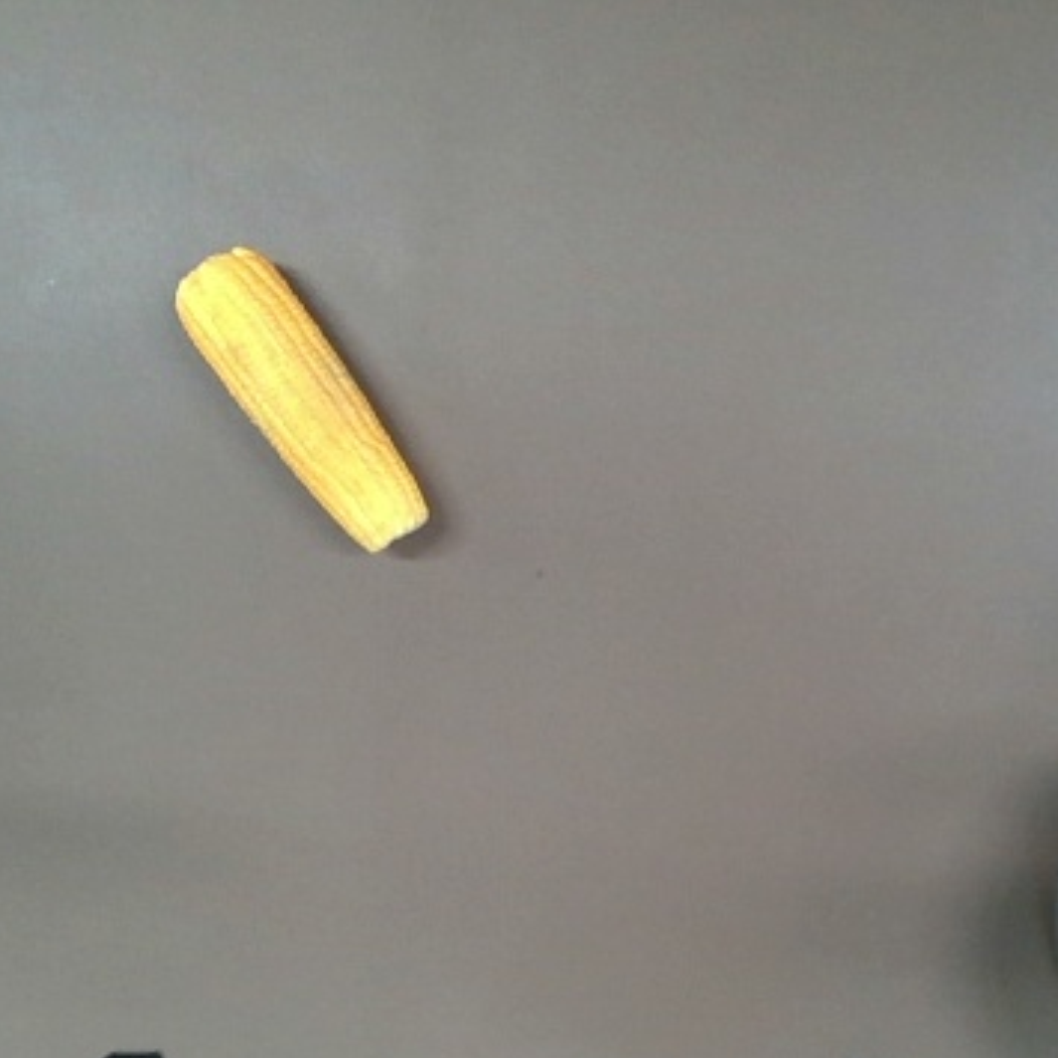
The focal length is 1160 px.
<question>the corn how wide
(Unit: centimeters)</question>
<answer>My estimate is 4.7 centimeters.</answer>
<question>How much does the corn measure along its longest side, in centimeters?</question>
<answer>It comes to about 15.1 centimeters.</answer>
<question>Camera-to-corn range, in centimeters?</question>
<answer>52.7 centimeters.</answer>
